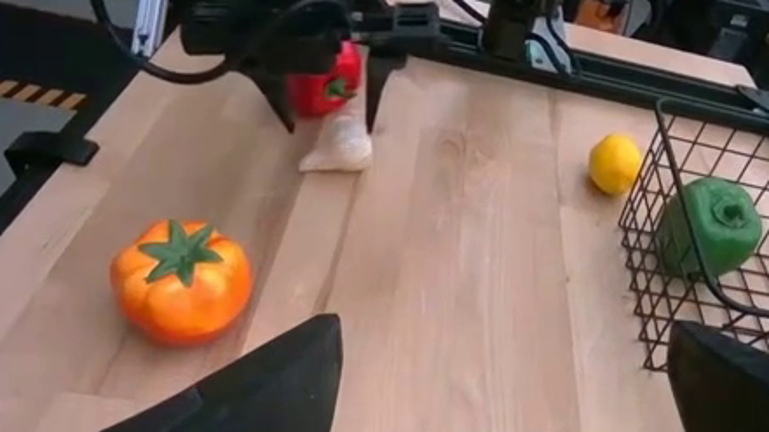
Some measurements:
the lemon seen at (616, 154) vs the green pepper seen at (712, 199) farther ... lemon
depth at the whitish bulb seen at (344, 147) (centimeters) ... 50
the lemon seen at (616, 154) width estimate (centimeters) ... 5
